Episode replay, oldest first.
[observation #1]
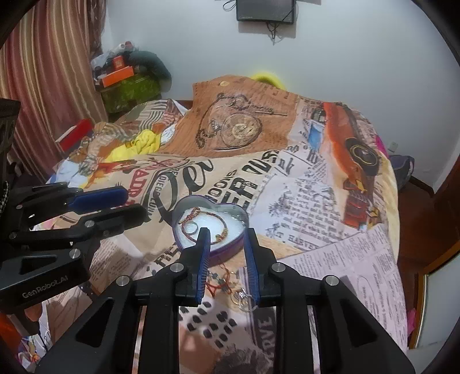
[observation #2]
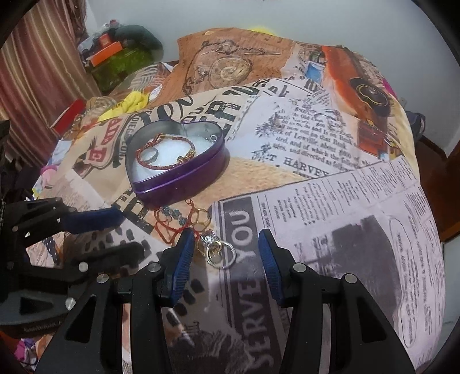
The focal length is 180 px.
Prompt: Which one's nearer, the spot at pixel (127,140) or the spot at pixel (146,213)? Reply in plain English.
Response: Comparing the spot at pixel (127,140) with the spot at pixel (146,213), the nearer to the camera is the spot at pixel (146,213).

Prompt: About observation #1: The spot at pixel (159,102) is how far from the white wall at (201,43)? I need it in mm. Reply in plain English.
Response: Between the white wall at (201,43) and the spot at pixel (159,102), the distance is 700 mm.

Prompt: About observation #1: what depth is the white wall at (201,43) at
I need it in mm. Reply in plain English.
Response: Relative to the camera, the white wall at (201,43) sits at a depth of 1069 mm.

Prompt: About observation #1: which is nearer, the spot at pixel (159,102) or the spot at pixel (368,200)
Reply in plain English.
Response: In the comparison between the spot at pixel (159,102) and the spot at pixel (368,200), the closer to the camera is the spot at pixel (368,200).

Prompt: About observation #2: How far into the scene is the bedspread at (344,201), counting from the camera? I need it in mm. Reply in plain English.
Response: Measured from the camera, the bedspread at (344,201) is 132 mm away.

